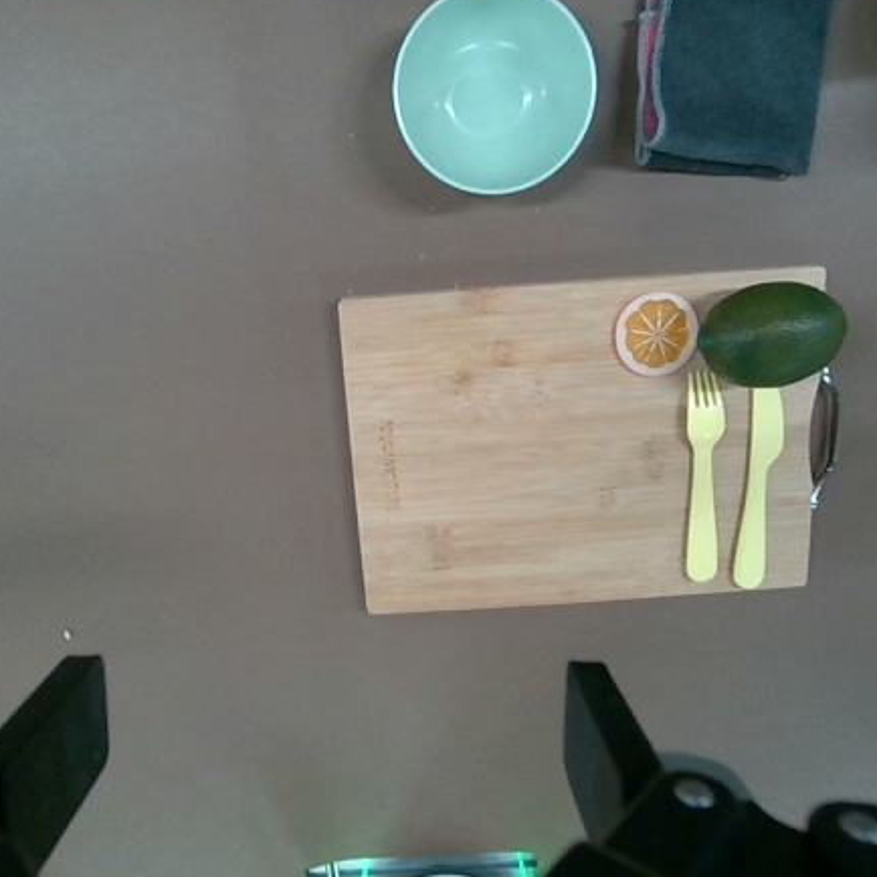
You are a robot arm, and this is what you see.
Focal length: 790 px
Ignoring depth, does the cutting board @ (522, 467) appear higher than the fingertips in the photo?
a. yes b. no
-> a
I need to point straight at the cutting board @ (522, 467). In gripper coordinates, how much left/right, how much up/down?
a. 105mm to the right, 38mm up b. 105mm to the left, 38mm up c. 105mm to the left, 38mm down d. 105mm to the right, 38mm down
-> d
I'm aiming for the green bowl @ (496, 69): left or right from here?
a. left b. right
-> b
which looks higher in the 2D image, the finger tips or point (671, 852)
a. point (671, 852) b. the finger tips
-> b
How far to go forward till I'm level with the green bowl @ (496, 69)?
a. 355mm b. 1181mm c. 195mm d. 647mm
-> a
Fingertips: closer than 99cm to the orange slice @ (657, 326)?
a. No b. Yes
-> b
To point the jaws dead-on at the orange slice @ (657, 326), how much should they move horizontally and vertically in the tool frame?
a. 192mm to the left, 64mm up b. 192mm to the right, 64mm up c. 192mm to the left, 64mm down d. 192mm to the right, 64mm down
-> b
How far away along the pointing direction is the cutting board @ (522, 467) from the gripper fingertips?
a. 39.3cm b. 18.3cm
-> a
